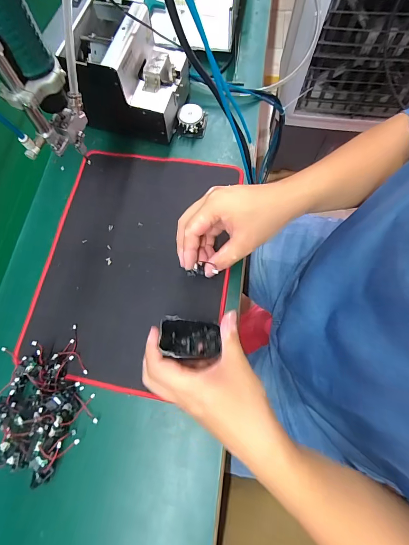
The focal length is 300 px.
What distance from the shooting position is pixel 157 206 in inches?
18.01

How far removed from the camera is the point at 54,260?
17.03 inches

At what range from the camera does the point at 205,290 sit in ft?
1.426

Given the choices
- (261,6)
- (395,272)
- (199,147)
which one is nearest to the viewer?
(395,272)

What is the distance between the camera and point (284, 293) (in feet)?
1.874

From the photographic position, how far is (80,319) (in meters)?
0.424

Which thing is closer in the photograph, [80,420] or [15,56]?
[15,56]

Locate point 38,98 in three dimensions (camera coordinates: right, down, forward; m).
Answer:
(-0.137, -0.143, 0.224)

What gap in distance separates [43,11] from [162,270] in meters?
0.644

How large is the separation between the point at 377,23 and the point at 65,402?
89.4 centimetres

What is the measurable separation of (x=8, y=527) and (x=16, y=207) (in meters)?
0.435

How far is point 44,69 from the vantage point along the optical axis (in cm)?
21.8

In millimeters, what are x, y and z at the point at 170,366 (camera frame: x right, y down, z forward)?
(-36, 93, 329)

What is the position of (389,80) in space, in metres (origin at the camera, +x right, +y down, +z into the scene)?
(0.466, -0.489, 0.722)

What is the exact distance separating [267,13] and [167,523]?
83.7 cm

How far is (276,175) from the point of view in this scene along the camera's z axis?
118.5 cm

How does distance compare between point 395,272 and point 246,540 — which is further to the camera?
point 246,540

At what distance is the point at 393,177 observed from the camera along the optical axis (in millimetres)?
316

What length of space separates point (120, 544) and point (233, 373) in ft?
0.752

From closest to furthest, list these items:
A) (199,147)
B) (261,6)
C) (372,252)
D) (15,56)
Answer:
(15,56)
(372,252)
(199,147)
(261,6)

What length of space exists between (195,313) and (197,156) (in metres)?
0.245

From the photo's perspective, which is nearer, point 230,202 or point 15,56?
point 15,56

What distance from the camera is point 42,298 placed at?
1.394 ft
